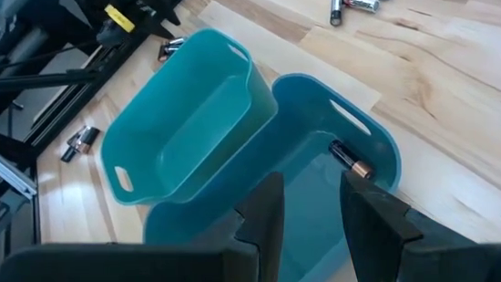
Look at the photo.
Query: Which way should the gripper move sideways to bump into the dark Duracell battery at column 342, row 151, left or right, from the camera's view?
Result: Right
Query: If the gripper moved right, as seen from its wrist camera, would that carry it toward the dark Duracell battery at column 342, row 151?
Result: Yes
